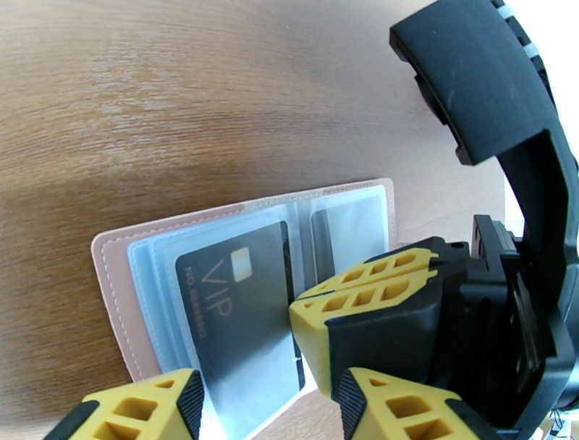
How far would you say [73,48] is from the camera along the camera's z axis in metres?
0.07

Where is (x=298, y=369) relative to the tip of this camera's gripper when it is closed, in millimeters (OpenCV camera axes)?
(9, 19, 45)

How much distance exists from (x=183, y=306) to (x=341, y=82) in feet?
0.44

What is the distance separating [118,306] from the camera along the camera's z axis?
0.292 feet

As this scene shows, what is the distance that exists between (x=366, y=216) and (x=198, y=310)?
9.8 cm

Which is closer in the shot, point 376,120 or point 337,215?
point 337,215

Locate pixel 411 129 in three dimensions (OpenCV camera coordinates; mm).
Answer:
(96, -70, 189)

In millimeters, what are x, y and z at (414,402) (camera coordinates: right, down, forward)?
(38, 47, 65)

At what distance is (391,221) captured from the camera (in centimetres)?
17.3

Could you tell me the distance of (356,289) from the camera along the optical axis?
11.2 centimetres

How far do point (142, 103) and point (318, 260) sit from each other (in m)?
0.10

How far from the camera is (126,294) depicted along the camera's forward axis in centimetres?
9.1

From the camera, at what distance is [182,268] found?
10.0 centimetres

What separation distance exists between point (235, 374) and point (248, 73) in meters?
0.12

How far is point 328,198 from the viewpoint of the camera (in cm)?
14.0

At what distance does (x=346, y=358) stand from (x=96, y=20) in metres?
0.15

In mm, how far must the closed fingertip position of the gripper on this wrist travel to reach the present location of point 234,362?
30

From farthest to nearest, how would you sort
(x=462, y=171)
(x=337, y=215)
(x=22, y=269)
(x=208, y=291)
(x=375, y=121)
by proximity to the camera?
1. (x=462, y=171)
2. (x=375, y=121)
3. (x=337, y=215)
4. (x=208, y=291)
5. (x=22, y=269)

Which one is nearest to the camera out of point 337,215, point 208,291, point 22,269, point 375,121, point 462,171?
point 22,269

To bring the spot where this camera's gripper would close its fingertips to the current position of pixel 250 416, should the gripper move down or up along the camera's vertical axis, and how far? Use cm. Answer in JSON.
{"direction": "down", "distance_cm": 3.8}

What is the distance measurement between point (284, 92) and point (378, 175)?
76mm

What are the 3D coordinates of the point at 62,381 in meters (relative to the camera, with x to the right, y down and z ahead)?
(-0.076, 0.055, 0.077)

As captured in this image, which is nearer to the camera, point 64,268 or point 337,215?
point 64,268

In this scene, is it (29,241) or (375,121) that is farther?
(375,121)

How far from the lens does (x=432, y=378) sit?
0.251 ft

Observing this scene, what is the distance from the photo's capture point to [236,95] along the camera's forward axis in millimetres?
113

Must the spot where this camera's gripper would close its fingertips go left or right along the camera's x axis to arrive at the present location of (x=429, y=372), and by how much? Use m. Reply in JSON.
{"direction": "right", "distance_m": 0.045}
